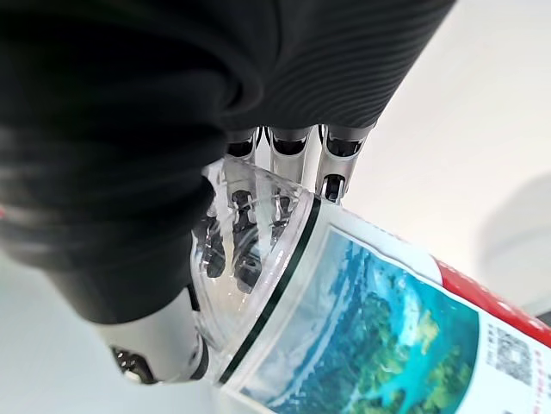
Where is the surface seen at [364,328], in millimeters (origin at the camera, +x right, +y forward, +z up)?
(32, 87, -37)

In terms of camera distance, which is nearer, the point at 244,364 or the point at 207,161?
the point at 207,161

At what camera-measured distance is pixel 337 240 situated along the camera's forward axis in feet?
0.303

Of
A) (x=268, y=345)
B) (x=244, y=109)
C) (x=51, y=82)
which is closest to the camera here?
(x=51, y=82)

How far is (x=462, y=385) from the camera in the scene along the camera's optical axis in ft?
0.272

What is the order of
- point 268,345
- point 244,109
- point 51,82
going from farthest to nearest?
point 268,345, point 244,109, point 51,82

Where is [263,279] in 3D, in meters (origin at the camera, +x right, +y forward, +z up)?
(-0.002, 0.088, -0.021)

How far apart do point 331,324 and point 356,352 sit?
0.012 meters

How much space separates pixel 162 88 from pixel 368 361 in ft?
0.311

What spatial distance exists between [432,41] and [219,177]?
0.308 metres

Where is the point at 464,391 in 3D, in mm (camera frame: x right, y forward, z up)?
(63, 82, -56)

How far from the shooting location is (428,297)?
90 mm

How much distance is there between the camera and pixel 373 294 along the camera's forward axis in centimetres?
8.9

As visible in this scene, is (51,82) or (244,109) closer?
(51,82)

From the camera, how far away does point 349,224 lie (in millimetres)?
97

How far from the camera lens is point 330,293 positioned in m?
0.087

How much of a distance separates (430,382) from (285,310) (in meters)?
0.053

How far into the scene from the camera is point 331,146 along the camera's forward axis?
0.122 m

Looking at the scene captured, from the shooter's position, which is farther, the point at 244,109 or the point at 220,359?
the point at 220,359

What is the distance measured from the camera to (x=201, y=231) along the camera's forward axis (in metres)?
0.092

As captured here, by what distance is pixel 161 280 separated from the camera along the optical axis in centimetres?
6.3

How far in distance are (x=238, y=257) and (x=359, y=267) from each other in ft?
0.139

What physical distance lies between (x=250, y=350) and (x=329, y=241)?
4.5cm
